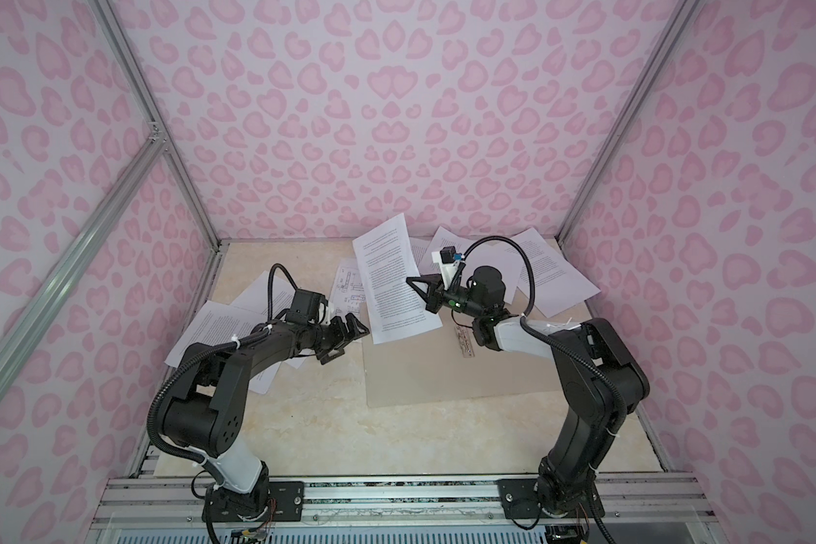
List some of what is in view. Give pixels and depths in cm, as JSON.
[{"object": "diagonal aluminium frame bar", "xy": [139, 161], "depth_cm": 86.0}]
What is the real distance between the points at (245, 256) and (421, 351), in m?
0.65
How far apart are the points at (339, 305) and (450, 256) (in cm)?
40.6
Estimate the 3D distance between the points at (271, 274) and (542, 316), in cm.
75.6
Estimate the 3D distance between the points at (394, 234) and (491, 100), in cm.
42.4
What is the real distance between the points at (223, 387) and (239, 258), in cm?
77.5
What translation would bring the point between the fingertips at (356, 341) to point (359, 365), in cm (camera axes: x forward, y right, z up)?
1.9, 0.8, -6.6
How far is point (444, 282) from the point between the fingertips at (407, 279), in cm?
10.7
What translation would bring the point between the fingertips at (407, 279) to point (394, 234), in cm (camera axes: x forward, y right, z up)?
1.8, -3.0, 10.9
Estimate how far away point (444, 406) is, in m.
0.88
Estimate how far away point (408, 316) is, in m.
0.90
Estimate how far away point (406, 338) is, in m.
0.91
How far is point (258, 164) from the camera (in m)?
1.05
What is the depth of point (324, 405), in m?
0.88
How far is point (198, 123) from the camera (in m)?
0.96
